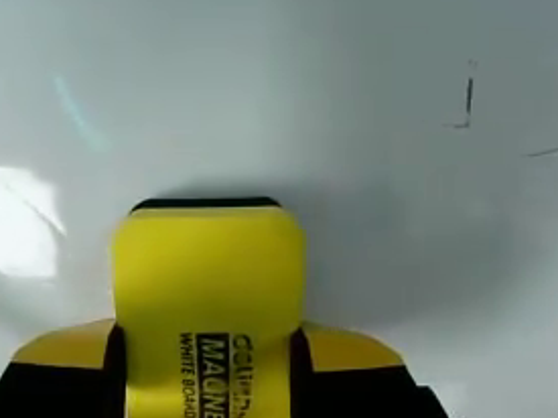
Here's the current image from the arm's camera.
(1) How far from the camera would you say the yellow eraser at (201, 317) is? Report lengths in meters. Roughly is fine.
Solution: 0.10 m
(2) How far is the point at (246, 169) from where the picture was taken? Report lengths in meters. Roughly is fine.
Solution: 0.13 m
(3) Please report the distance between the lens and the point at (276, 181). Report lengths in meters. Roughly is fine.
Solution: 0.13 m
